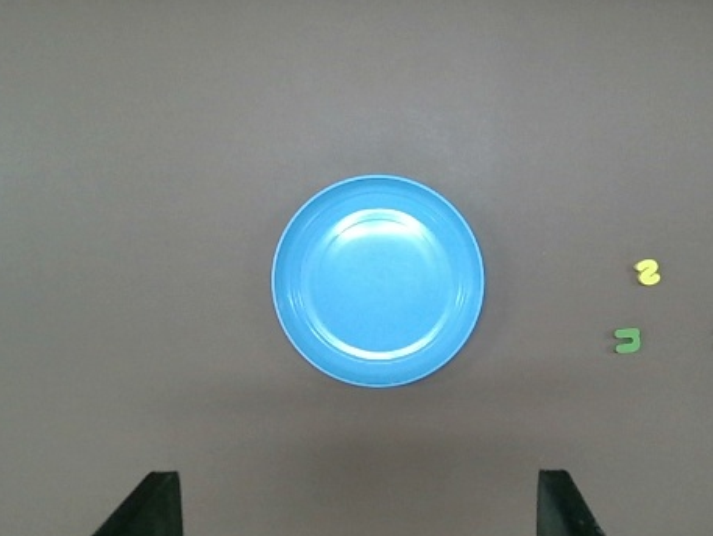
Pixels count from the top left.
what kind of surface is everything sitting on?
a plain grayish-brown surface
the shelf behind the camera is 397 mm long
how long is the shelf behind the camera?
397 mm
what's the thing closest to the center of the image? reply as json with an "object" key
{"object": "blue plate"}
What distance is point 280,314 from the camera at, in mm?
574
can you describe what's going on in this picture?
a round blue plate sits empty near the middle of a plain grayish-brown surface. off to the right are two small letter- or number-shaped pieces, one yellow and one green. two dark gripper fingers poke in at the bottom edge.
